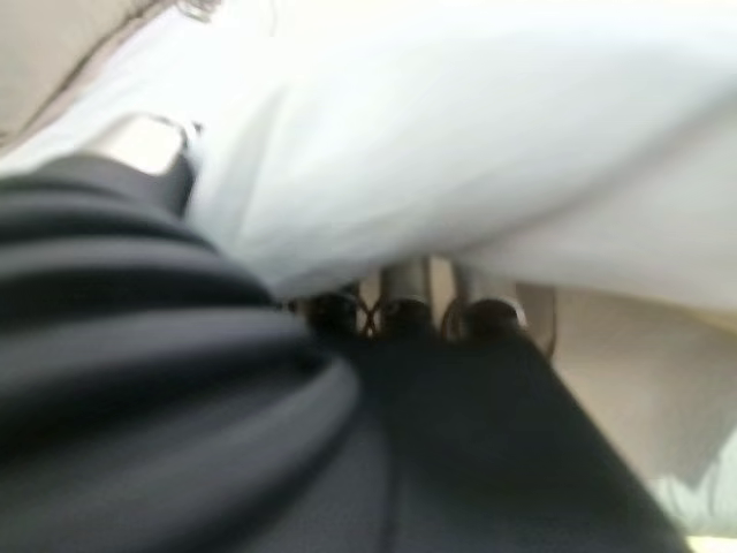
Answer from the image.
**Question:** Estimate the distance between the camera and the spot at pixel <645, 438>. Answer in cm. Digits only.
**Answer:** 26.1

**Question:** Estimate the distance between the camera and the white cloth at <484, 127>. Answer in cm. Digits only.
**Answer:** 7.5

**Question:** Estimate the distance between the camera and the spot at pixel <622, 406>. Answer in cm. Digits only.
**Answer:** 27.0

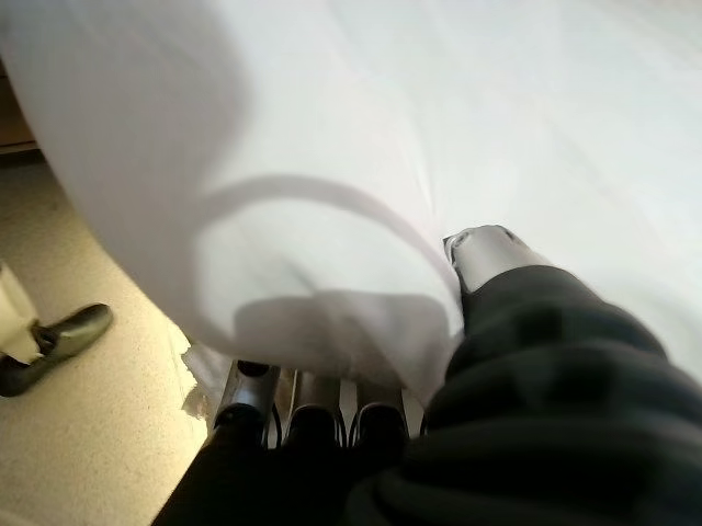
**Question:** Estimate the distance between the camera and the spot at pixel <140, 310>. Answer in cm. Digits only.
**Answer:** 59.6

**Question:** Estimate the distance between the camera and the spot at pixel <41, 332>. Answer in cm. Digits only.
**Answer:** 53.7

